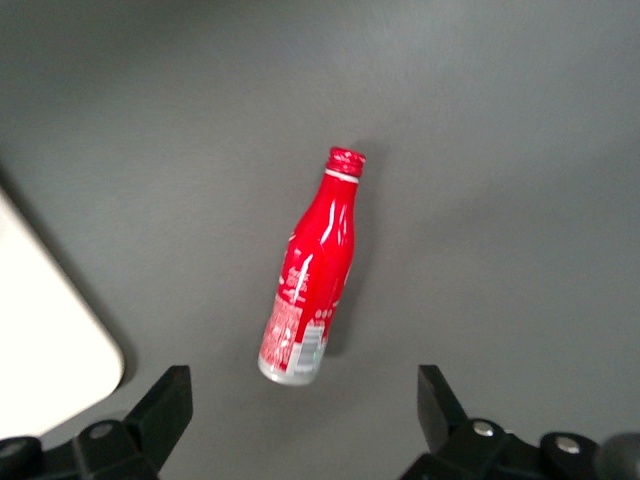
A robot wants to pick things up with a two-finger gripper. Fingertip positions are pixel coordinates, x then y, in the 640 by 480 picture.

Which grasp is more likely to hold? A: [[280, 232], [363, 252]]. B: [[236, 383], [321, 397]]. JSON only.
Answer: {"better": "A", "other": "misses"}

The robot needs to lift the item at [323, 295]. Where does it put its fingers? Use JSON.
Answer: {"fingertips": [[272, 250], [360, 276]]}

